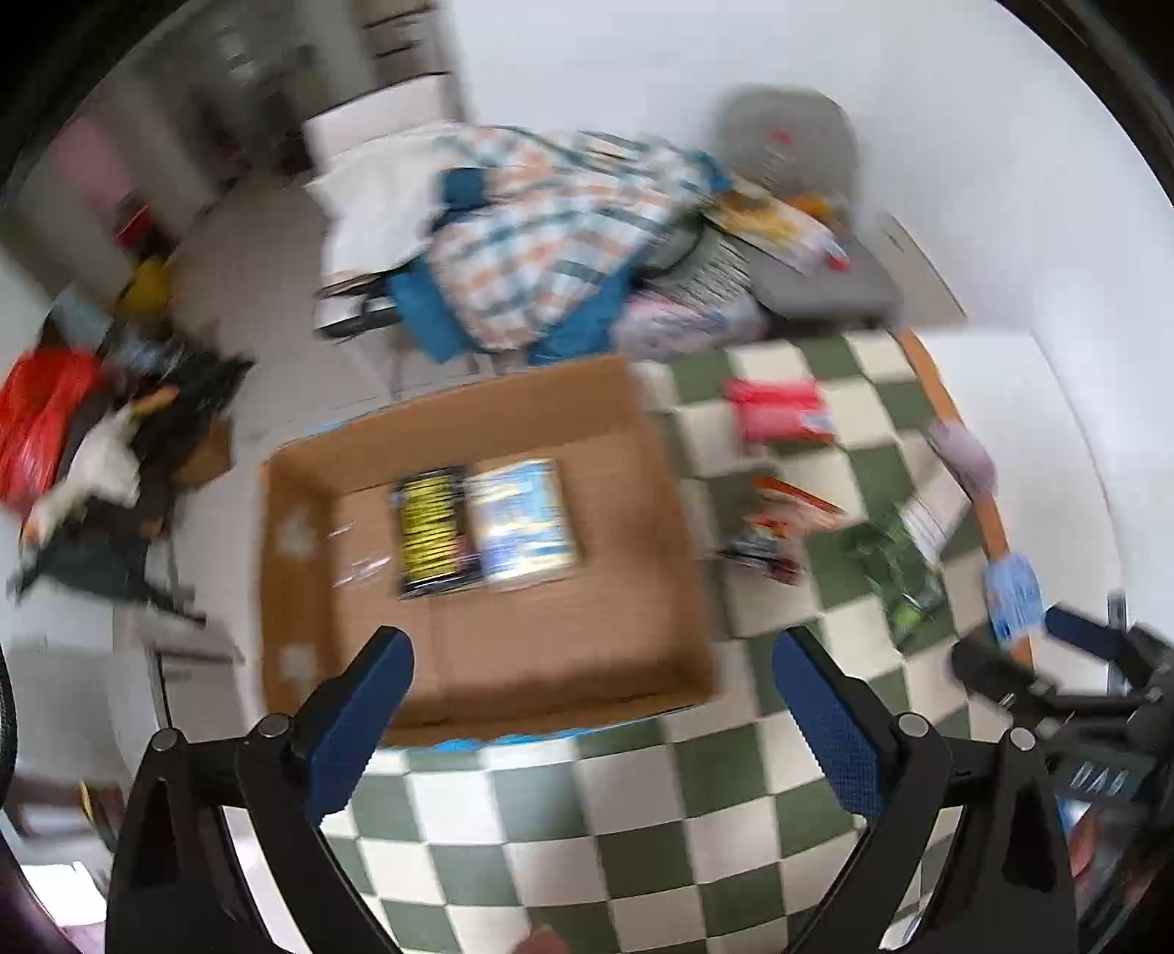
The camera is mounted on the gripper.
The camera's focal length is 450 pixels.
(1) How far into the scene is the open cardboard box located at (660, 456), counting from the camera (centimetres)?
Solution: 29.3 cm.
(2) Does this frame include the blue packet?
Solution: Yes.
(3) Point to the black-and-yellow packet, then give the depth in centimetres.
Solution: (434, 533), 36.6 cm
